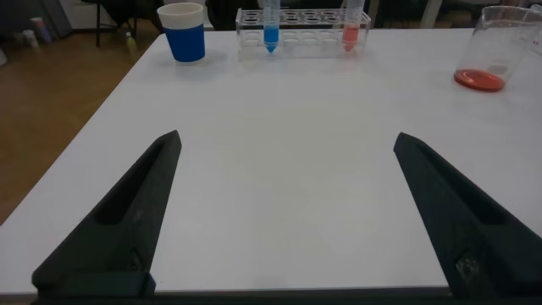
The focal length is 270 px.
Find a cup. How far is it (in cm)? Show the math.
Pixel: (181, 15)
Edges: (166, 33), (203, 33)
Span in the image = 203 - 166 = 37 px
Actual span ≈ 6.3 cm
Distance = focal length × actual span / span in the image = 270 × 6.3 / 37 = 46.0 cm
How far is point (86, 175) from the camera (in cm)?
30.1
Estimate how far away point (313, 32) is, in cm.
60.8
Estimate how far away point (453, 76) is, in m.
0.457
